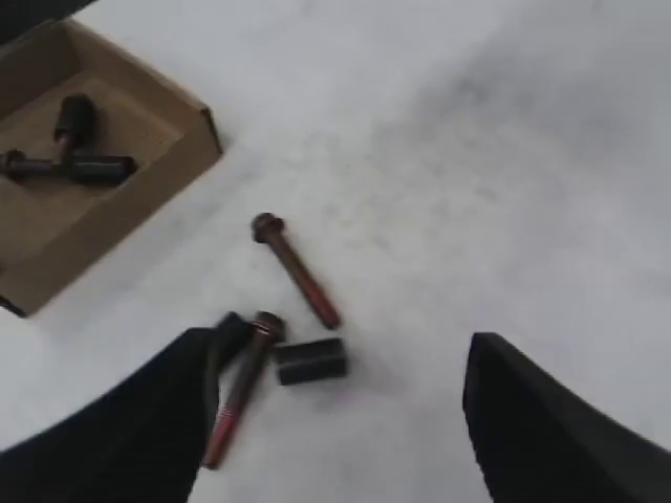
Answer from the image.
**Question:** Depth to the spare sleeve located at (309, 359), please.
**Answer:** 9.7 inches

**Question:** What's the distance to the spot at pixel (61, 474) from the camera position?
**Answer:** 2.5 inches

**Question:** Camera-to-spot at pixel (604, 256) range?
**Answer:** 11.2 inches

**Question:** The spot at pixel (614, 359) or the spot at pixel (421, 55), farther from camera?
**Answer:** the spot at pixel (421, 55)

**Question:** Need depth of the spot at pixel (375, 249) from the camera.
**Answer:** 11.6 inches

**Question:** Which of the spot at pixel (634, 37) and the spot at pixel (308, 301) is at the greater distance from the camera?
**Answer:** the spot at pixel (634, 37)

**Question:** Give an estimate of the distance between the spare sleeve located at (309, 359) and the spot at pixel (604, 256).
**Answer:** 6.7 inches

